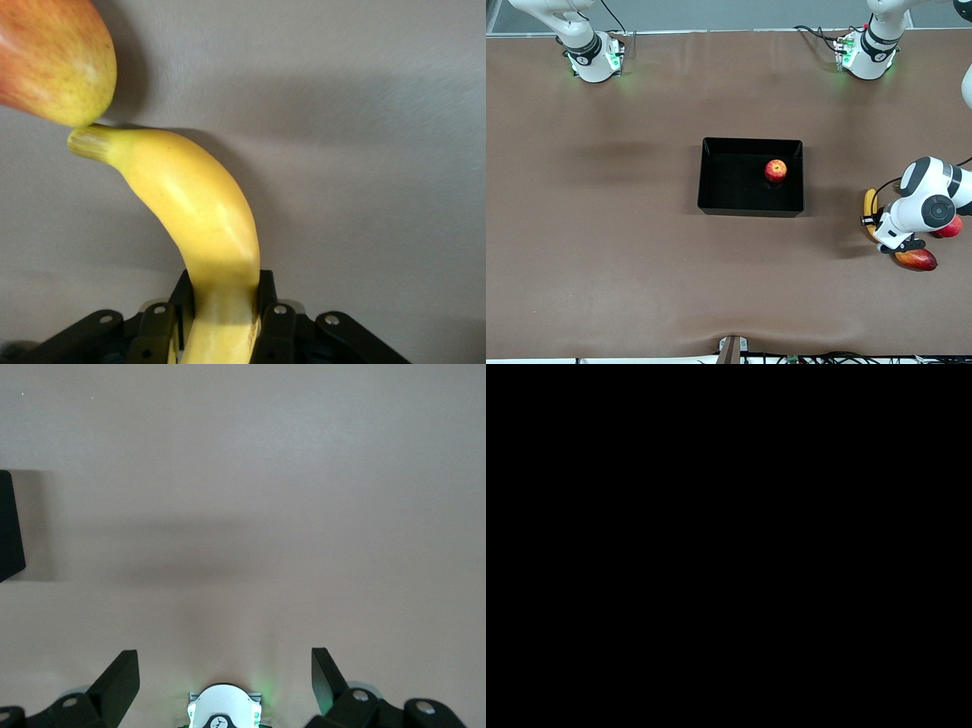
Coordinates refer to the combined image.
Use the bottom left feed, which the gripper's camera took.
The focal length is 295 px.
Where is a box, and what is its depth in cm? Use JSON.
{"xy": [9, 527], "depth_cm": 61.0}
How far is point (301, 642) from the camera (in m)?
0.697
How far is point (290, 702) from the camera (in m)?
0.741
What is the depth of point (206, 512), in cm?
62.5
